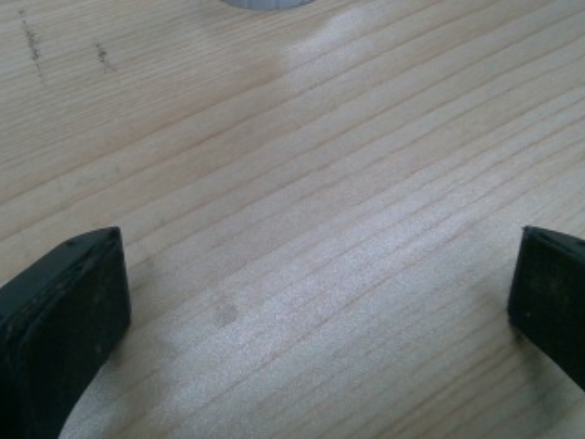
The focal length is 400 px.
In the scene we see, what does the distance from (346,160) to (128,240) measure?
64mm

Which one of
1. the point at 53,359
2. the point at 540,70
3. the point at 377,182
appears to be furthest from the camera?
the point at 540,70

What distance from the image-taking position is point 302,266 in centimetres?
10.1

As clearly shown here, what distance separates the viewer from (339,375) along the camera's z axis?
0.295ft

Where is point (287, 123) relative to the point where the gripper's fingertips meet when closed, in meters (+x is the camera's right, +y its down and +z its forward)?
(-0.006, -0.037, 0.008)

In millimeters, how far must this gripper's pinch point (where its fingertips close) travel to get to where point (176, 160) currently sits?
46

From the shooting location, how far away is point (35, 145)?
116mm

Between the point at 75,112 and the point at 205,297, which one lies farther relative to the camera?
the point at 75,112

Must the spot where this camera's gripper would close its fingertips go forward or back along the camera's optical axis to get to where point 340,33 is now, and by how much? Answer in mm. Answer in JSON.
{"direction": "forward", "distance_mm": 26}

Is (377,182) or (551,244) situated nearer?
(551,244)

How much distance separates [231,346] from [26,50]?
0.413 feet

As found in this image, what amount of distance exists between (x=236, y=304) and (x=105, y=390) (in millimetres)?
35

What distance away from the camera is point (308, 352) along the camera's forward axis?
9.2 centimetres

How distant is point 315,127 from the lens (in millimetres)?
121

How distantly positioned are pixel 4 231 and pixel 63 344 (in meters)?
0.061

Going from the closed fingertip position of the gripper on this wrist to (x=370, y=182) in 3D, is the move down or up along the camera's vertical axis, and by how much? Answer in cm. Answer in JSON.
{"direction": "up", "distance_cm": 1.8}

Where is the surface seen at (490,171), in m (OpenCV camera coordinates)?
(0.057, -0.014, 0.116)

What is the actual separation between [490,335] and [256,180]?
7.1cm

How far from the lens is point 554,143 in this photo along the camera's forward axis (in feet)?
0.396

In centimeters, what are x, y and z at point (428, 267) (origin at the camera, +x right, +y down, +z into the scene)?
(3.4, 1.2, 10.2)

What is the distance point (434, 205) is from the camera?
0.361 ft

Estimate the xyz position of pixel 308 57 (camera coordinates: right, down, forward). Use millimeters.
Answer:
(5, -55, 134)

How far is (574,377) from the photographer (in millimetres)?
74

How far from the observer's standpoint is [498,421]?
8.6 cm

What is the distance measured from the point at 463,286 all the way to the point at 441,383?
2.4 cm

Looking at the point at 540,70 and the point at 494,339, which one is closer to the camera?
the point at 494,339

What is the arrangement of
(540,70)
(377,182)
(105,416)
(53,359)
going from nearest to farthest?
(53,359) < (105,416) < (377,182) < (540,70)
